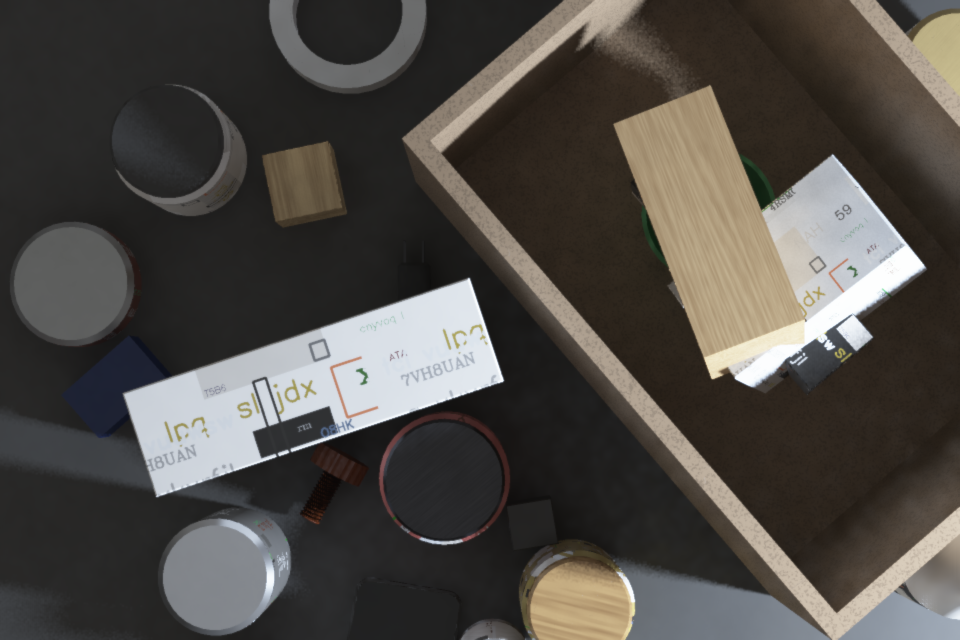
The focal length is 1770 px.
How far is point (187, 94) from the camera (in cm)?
113.6
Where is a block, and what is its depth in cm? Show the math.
Pixel: (110, 383)
Edge pixels: (82, 418), (154, 355)
Size in pixels = √((154 − 82)² + (418 − 355)²) = 96 px
Actual size ≈ 6.4 cm
Depth = focal length × actual size / size in pixels = 1770 × 6.4 / 96 = 118.0 cm
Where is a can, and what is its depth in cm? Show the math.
Pixel: (75, 284)
Edge pixels: (10, 284), (141, 284)
Size in pixels = 141 − 10 = 131 px
Actual size ≈ 8.8 cm
Depth = focal length × actual size / size in pixels = 1770 × 8.8 / 131 = 118.9 cm
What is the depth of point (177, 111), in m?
1.136
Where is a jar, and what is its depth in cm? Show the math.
Pixel: (575, 594)
Edge pixels: (519, 589), (631, 589)
Size in pixels = 631 − 519 = 112 px
Actual size ≈ 7.3 cm
Depth = focal length × actual size / size in pixels = 1770 × 7.3 / 112 = 115.4 cm
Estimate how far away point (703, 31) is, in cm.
124.2
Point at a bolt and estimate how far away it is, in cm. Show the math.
Pixel: (331, 478)
Edge pixels: (308, 519), (345, 453)
Size in pixels = √((345 − 308)² + (519 − 453)²) = 76 px
Actual size ≈ 5.4 cm
Depth = focal length × actual size / size in pixels = 1770 × 5.4 / 76 = 125.8 cm
